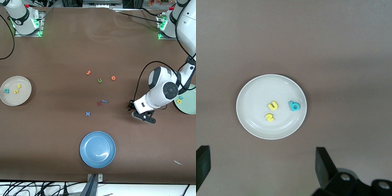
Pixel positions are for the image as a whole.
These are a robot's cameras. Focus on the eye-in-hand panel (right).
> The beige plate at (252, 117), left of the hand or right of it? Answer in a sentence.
To line up with the beige plate at (252, 117), the gripper must shift left.
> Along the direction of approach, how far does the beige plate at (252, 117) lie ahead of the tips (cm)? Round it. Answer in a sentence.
Moving straight along its axis, the tool tip reaches the level of the beige plate at (252, 117) after 36 centimeters.
